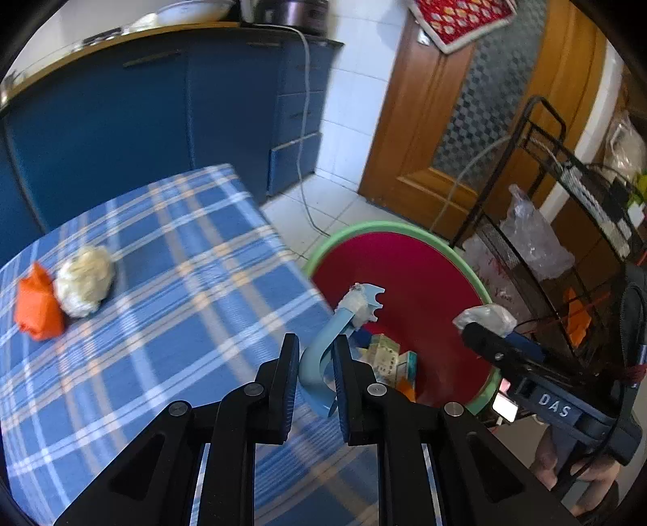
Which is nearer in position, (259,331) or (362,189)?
(259,331)

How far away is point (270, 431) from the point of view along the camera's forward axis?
0.063 metres

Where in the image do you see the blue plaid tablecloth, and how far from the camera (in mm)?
(170, 283), 187 mm

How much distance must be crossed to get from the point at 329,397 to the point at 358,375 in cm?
2.7

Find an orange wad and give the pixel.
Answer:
[39, 304]

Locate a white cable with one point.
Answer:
(299, 157)

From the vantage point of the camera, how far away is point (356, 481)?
0.118 m

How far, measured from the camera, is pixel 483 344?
5.47 inches

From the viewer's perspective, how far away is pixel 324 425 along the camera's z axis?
0.462 feet

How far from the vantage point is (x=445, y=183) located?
974 millimetres

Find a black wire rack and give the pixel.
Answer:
(566, 202)

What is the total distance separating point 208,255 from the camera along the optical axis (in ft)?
0.693

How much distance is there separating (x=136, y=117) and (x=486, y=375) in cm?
77.9

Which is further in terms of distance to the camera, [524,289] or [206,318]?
[524,289]

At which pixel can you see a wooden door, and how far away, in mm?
(465,121), 744 mm

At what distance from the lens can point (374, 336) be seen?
0.443m

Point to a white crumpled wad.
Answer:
(85, 279)

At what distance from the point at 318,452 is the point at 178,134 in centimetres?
73.0

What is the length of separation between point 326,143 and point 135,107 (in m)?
1.013

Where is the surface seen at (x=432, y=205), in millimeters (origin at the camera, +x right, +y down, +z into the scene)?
(550, -341, 1071)

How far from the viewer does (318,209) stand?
117.0 cm

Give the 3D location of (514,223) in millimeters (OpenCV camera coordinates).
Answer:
(355, -97, 341)

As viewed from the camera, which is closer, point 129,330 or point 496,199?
point 129,330
